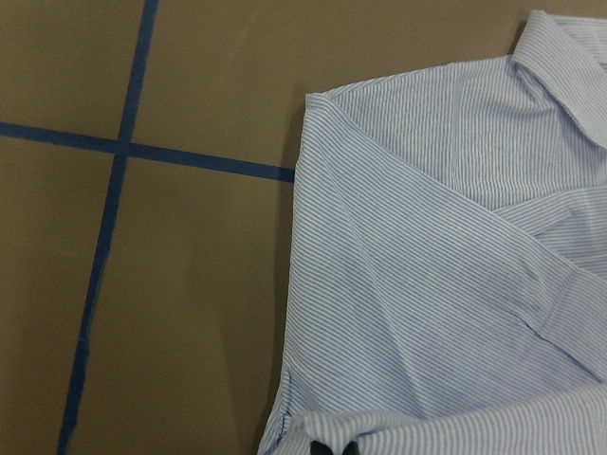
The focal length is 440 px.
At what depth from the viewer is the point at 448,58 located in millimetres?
328

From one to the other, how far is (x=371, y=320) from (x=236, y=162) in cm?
14.4

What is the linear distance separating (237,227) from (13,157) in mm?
164

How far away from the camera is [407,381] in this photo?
298 mm

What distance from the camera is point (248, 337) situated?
306 millimetres

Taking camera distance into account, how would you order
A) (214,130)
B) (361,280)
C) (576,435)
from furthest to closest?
(214,130) > (361,280) > (576,435)

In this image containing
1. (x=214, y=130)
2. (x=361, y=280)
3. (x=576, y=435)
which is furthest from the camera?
(x=214, y=130)

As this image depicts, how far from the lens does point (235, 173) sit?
314 mm

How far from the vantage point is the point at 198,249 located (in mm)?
310

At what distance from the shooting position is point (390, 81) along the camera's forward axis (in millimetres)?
322

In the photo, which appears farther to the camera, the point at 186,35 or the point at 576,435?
the point at 186,35

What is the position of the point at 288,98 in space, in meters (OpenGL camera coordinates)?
(-0.011, 0.096, -0.321)

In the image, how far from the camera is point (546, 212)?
318 mm

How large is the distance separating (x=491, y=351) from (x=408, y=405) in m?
0.07

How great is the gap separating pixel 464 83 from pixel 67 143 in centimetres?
28.8

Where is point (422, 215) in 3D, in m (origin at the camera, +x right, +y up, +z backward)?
(0.083, 0.010, -0.308)

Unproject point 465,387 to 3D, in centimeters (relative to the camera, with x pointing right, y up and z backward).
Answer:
(11.2, -10.9, -30.6)

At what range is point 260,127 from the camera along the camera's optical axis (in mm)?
318

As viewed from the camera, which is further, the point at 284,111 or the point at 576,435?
the point at 284,111

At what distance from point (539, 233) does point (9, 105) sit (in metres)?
0.39

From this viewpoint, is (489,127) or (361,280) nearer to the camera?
(361,280)

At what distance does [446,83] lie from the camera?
32.3 cm

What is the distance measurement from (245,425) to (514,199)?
0.25 m
